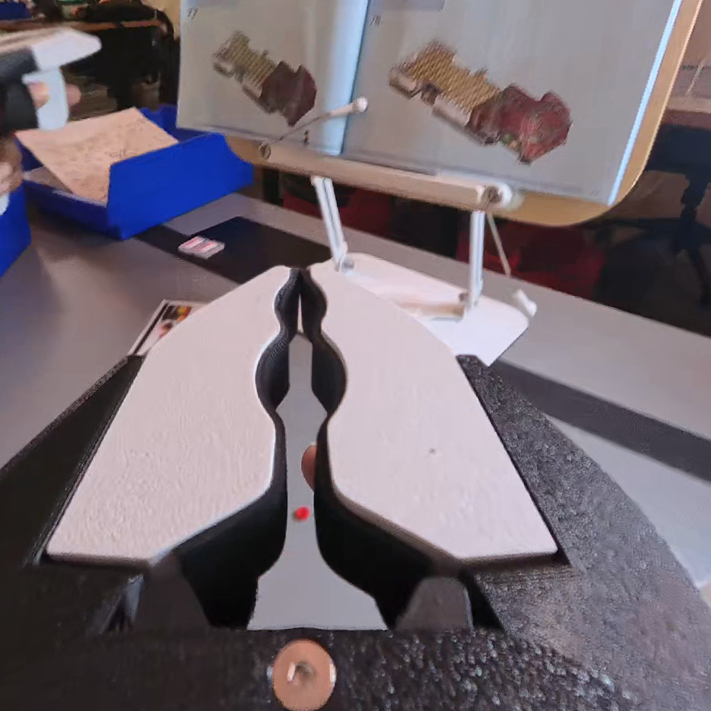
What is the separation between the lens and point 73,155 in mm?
671

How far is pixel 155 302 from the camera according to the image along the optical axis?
51.9 cm

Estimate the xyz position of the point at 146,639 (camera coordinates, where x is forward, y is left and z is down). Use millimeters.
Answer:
(53, 21, 28)

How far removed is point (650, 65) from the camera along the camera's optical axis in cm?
30.2

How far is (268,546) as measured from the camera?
0.247 ft

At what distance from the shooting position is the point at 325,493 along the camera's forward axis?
0.074 metres

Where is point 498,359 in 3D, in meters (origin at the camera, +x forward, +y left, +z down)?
(0.470, -0.118, -0.001)

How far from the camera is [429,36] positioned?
1.128 ft

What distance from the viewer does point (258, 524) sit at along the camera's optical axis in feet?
0.234

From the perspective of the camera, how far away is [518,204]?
1.180 ft

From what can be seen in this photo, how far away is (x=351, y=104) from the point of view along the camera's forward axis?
0.372 metres
